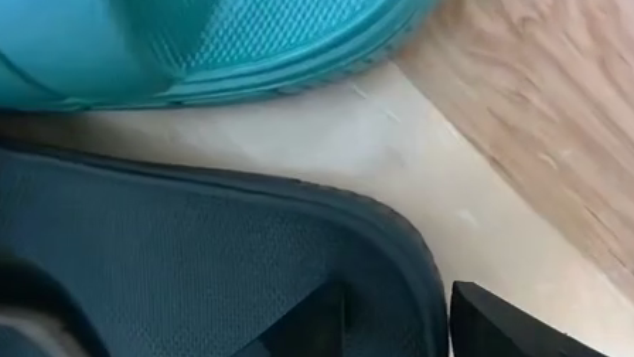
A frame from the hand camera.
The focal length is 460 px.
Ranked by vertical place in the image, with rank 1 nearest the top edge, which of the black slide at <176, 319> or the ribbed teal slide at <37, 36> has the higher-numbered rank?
the black slide

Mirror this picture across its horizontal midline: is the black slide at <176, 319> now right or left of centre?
left

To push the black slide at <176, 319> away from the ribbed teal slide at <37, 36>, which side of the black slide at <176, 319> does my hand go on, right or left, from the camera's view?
left

